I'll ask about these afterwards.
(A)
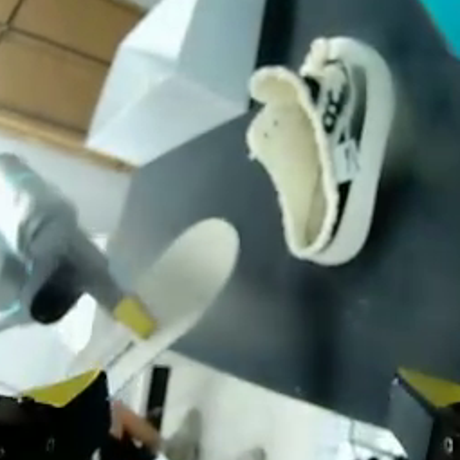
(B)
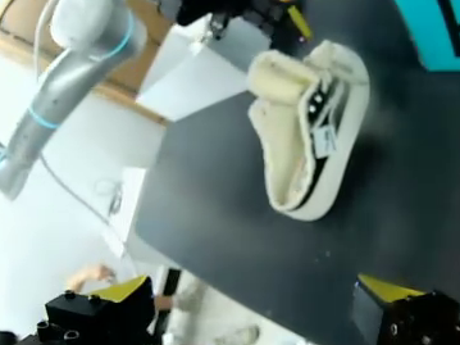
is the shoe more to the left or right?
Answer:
Right.
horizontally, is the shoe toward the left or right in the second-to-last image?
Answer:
Right.
